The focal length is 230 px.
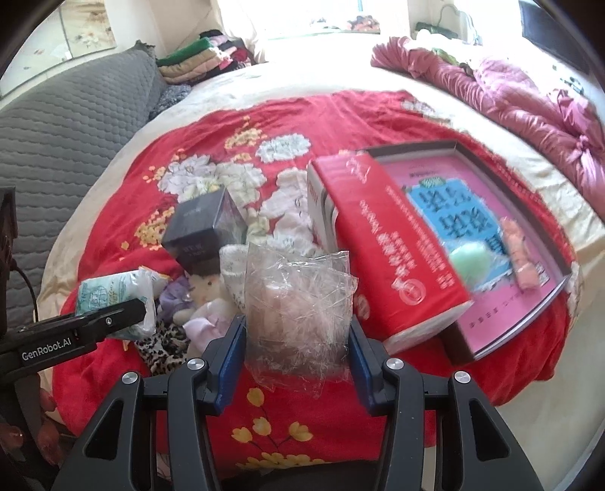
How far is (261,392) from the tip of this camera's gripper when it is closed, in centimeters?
9.4

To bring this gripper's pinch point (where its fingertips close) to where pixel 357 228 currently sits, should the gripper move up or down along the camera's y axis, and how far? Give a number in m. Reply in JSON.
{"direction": "up", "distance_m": 0.058}

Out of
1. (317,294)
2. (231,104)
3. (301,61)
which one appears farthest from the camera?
(301,61)

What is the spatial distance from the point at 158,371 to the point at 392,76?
1170 millimetres

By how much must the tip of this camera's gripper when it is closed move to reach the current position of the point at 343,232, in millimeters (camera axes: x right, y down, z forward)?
(31, -55, 35)

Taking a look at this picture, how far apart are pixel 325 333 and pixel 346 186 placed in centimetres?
13.5

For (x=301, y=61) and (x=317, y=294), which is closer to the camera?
(x=317, y=294)

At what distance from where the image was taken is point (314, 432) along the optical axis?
15.1 centimetres

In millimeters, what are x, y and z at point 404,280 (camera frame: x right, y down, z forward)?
(66, 13, 133)

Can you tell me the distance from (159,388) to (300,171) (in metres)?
0.334

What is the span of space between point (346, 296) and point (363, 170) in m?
0.143

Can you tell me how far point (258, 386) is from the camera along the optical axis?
17.7 cm

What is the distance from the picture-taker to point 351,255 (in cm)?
15.5

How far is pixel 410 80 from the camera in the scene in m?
0.659

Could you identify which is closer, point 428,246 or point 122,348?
point 428,246

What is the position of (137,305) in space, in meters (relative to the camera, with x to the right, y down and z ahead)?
(-0.120, 0.035, 0.142)

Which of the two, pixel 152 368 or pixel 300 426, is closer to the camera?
pixel 300 426

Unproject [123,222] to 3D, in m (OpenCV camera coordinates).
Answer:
(-0.344, -0.071, 0.363)

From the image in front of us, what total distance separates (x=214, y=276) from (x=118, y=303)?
0.118m

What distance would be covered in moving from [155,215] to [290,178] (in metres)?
0.247

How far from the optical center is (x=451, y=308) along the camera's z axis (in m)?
0.119

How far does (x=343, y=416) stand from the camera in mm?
156

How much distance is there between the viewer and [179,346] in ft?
0.639

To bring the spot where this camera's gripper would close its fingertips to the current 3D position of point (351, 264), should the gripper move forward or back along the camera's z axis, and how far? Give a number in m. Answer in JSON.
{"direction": "forward", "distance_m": 0.027}

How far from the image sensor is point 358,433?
5.80 inches

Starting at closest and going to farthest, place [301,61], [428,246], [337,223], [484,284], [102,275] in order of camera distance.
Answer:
[428,246] → [337,223] → [484,284] → [102,275] → [301,61]

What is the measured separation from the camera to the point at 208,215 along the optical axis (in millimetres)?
235
